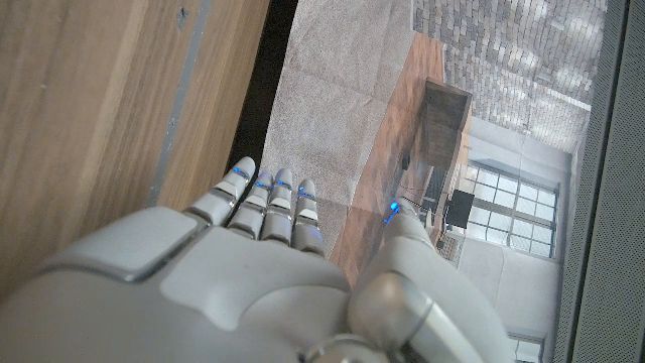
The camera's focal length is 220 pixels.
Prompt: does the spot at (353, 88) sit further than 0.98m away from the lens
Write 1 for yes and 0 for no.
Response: 0

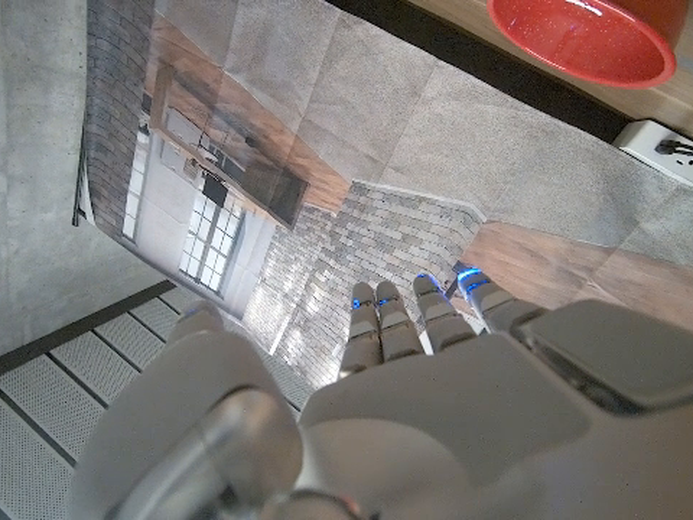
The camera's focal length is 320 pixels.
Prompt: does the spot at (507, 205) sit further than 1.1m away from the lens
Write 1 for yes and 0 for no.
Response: 0

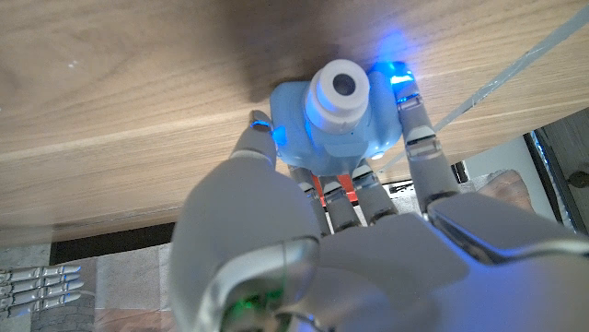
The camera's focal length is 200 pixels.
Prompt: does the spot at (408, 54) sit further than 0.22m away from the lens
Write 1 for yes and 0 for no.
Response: 0

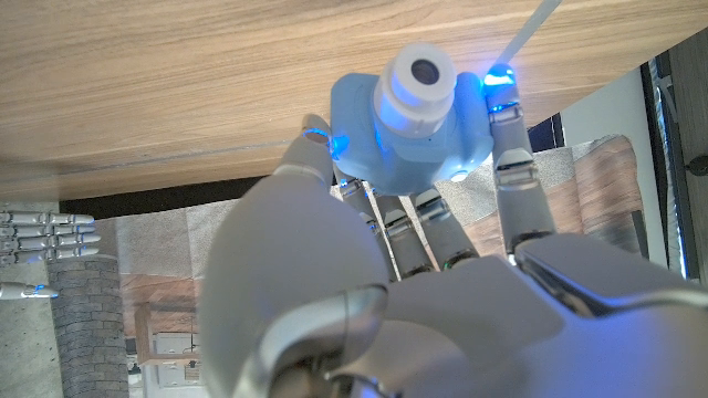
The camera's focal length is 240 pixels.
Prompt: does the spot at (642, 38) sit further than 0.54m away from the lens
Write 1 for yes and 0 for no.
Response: 0

